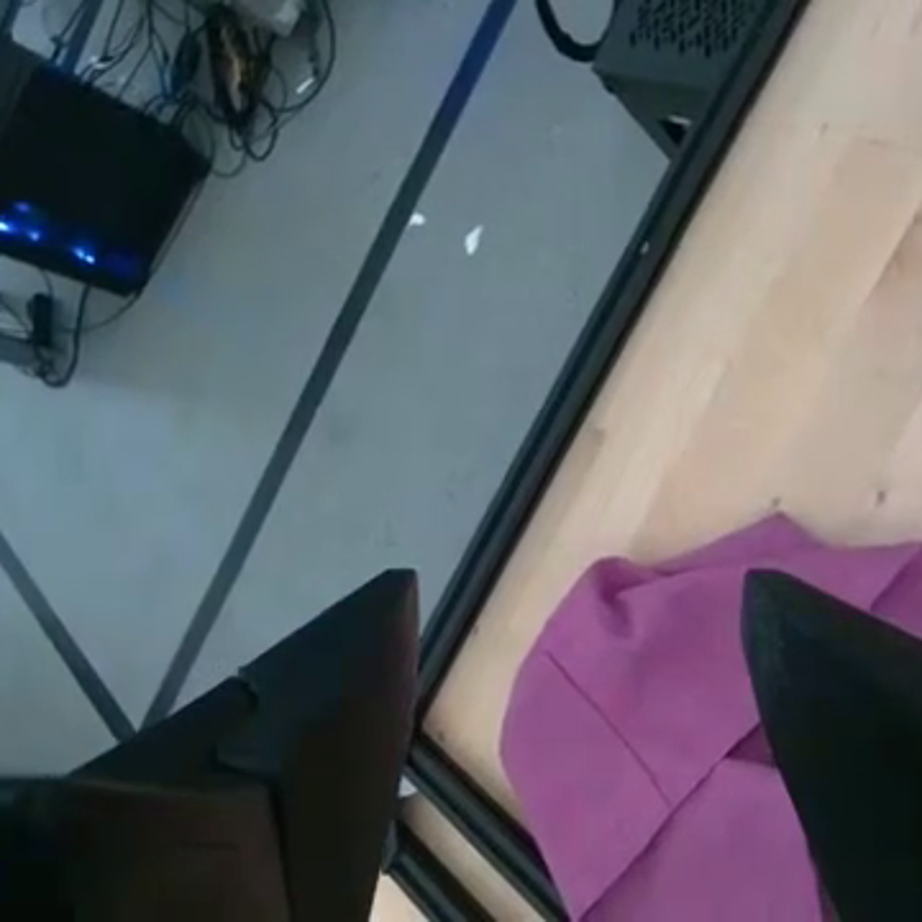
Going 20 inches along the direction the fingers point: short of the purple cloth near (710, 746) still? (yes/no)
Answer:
no
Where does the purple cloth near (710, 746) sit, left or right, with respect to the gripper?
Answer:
It's right for the purple cloth near (710, 746).
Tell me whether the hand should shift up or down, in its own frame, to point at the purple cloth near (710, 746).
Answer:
It's down.
